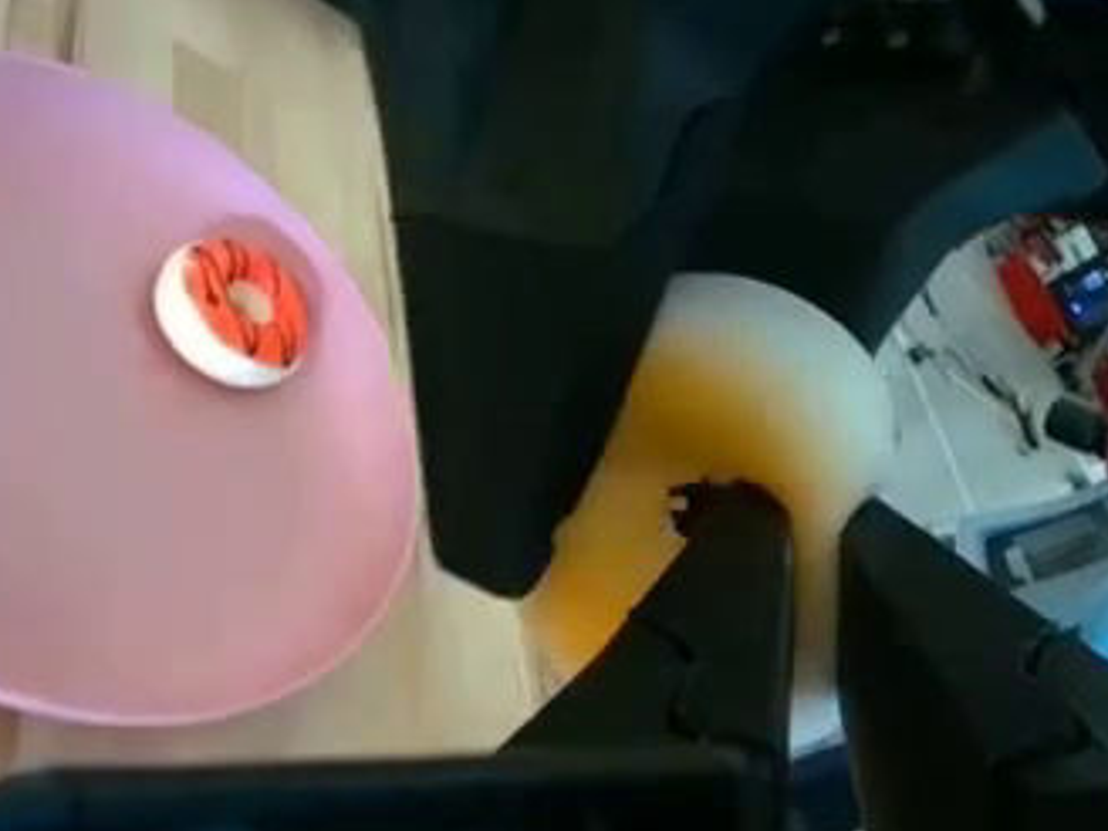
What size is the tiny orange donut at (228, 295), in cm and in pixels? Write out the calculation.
True size ≈ 4.7 cm
Edges: (158, 275), (303, 347)
Size in pixels = √((303 - 158)² + (347 - 275)²) = 162 px
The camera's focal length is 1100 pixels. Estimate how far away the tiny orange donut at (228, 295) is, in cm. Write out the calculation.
Distance from the camera = focal length · true size / size in pixels = 1100 · 4.7 / 162 = 31.9 cm
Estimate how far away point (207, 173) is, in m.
0.360
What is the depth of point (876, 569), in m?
0.085
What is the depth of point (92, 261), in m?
0.317
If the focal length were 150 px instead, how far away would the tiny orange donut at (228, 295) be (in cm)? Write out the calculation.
Distance from the camera = focal length · true size / size in pixels = 150 · 4.7 / 162 = 4.4 cm
